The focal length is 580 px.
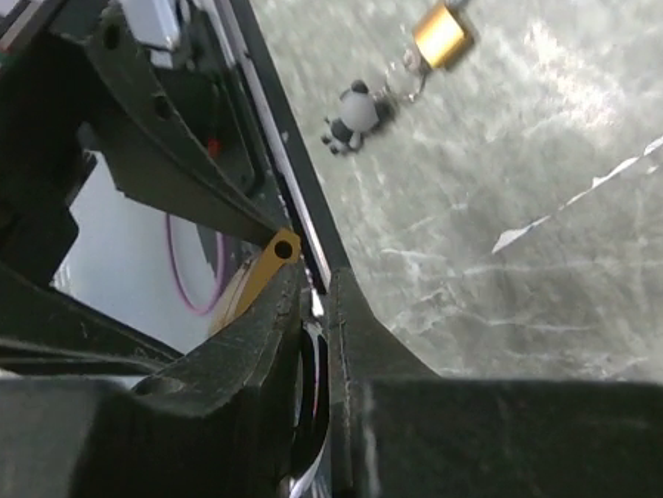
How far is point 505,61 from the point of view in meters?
0.30

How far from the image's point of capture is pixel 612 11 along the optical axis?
0.26m

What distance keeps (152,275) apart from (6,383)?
0.62m

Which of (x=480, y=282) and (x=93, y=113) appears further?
(x=480, y=282)

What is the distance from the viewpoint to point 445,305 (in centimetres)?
33.7

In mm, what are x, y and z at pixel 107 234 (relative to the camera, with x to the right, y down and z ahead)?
(-283, -19, 734)

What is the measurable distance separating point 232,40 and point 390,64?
204 mm

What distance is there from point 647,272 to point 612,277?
0.02 m

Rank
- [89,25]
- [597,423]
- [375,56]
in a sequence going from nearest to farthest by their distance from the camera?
[597,423] < [89,25] < [375,56]

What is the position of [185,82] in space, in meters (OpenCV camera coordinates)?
(-0.122, -0.139, 0.475)

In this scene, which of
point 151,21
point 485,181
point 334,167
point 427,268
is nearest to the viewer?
point 485,181

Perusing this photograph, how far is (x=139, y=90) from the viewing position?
187 millimetres

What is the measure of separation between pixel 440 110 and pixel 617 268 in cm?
13.2

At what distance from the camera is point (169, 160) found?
0.20 metres

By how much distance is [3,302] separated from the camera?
0.519ft

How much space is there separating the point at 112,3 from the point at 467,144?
8.20 inches

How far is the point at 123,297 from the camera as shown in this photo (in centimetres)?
69.8

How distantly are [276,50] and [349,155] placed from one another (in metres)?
0.13

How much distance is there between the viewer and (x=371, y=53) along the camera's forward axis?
14.74 inches

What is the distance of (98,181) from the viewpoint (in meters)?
0.76

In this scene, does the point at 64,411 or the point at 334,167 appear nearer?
the point at 64,411

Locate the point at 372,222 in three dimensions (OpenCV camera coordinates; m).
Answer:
(0.027, -0.018, 0.379)

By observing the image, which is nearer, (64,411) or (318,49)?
(64,411)
